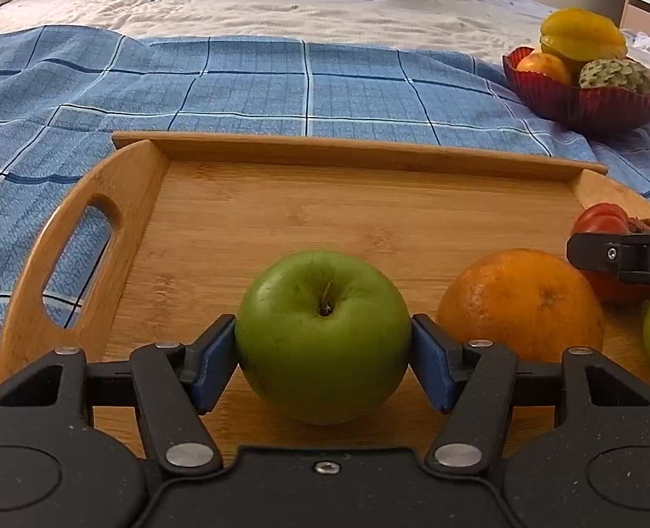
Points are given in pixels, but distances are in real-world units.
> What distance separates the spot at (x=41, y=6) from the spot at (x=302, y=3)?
about 643 mm
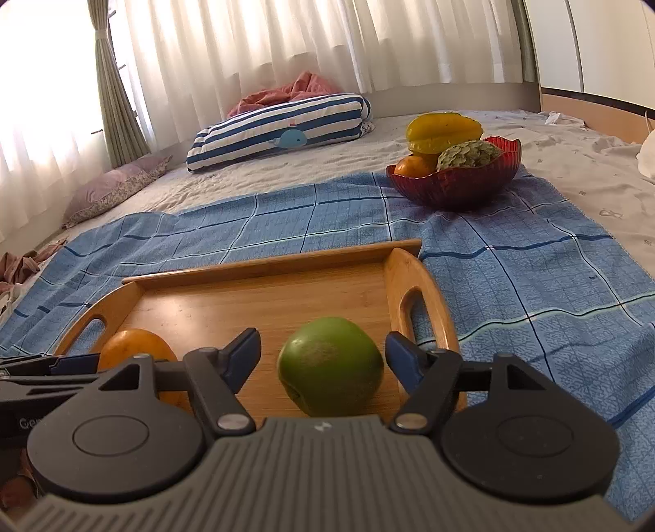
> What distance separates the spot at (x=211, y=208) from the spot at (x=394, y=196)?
about 347 mm
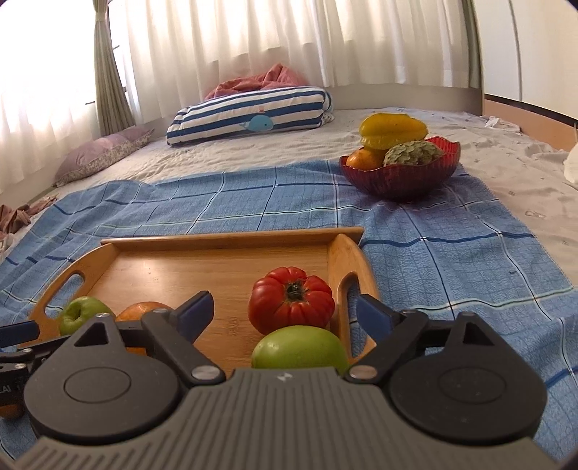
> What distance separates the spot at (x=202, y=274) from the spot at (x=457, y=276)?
about 272 mm
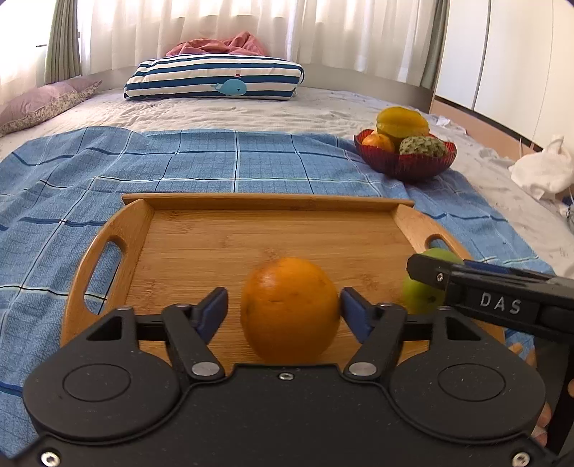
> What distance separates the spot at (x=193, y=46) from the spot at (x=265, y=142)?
about 946 mm
